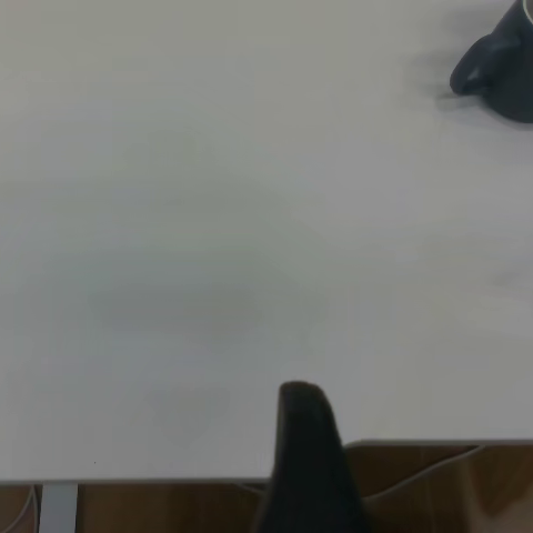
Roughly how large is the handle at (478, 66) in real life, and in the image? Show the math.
Physical span ≈ 5.9 cm
Endpoints: (457, 93), (504, 34)
Span in the image = √((504 - 457)² + (93 - 34)²) = 75 px
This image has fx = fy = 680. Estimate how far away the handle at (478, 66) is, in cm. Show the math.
Distance = focal length · physical span / span in the image = 680 · 5.9 / 75 = 53.5 cm
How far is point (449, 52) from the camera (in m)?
0.620
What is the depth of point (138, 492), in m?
1.416
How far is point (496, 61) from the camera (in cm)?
54.5
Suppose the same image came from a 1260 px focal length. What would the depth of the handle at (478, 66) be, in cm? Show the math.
Distance = focal length · physical span / span in the image = 1260 · 5.9 / 75 = 99.1 cm
